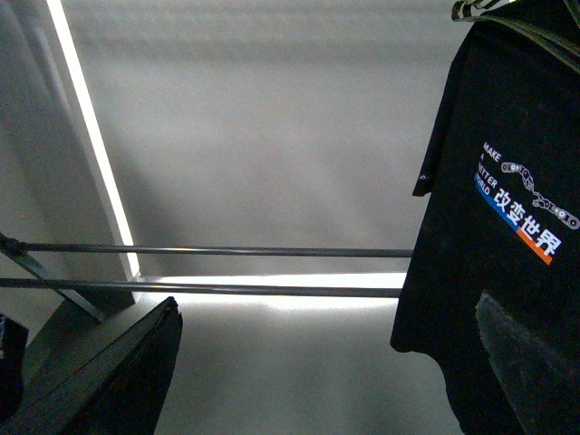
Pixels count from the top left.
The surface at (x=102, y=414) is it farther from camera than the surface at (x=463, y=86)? Nope.
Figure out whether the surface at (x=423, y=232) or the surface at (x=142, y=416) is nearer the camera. The surface at (x=142, y=416).
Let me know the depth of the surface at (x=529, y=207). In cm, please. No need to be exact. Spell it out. Fifty-one centimetres.
